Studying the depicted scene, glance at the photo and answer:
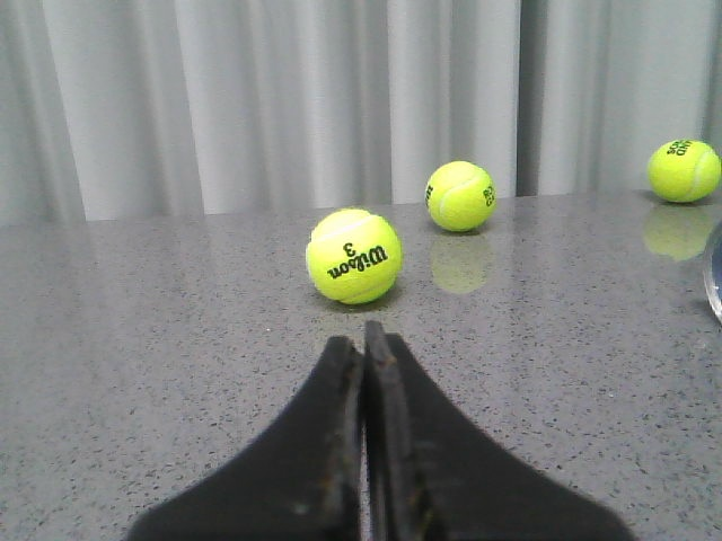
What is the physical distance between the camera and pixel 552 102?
0.633 m

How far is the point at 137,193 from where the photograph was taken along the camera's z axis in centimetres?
67.4

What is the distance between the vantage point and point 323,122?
0.631 m

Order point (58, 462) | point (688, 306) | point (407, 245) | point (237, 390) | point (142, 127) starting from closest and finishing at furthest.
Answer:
1. point (58, 462)
2. point (237, 390)
3. point (688, 306)
4. point (407, 245)
5. point (142, 127)

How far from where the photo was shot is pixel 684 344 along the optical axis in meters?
0.318

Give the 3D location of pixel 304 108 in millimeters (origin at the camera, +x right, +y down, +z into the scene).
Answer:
(-66, -157, 635)

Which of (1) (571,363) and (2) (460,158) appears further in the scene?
(2) (460,158)

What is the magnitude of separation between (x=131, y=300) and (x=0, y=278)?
16.1cm

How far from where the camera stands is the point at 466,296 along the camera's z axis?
39.7cm

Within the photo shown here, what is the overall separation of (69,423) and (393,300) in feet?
0.701

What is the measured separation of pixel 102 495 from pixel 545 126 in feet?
1.885

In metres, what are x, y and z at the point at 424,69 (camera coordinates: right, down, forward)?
(0.071, -0.199, 0.625)

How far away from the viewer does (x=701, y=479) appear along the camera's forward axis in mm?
221

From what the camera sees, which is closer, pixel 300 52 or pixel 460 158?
pixel 300 52

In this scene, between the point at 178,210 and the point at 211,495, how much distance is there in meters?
0.667

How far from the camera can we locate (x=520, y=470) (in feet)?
0.226

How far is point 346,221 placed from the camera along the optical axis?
14.88 inches

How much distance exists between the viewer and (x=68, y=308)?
0.427m

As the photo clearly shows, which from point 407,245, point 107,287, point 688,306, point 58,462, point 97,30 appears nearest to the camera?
point 58,462

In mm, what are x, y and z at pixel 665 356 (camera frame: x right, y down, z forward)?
(167, 61, 307)

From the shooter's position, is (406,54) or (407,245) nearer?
(407,245)

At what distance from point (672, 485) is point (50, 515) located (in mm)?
249
